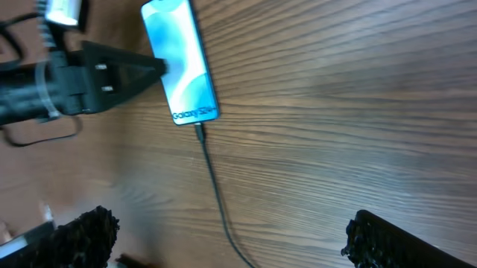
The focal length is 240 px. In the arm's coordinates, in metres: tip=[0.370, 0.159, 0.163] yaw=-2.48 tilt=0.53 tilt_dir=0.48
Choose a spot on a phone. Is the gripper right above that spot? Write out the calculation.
Phone: at (168, 14)
Where the gripper would land: (324, 118)
Error right in the picture ≈ -0.187 m
Error up in the picture ≈ 0.103 m
Picture right, in the arm's axes = (cos(yaw), sin(yaw)) = (cos(-2.48), sin(-2.48)) = (-0.789, -0.614)
Picture up, in the arm's axes = (-sin(yaw), cos(yaw)) = (0.614, -0.789)
Move = error right × picture right + error up × picture up = -0.187 × (-0.789, -0.614) + 0.103 × (0.614, -0.789) = (0.211, 0.034) m
Target = tip + move = (0.370, 0.159) + (0.211, 0.034) = (0.581, 0.193) m
Distance to move = √(0.211² + 0.034²) = 0.214 m
Lined up (within 0.02 m)? 0.214 ≥ 0.02, so no
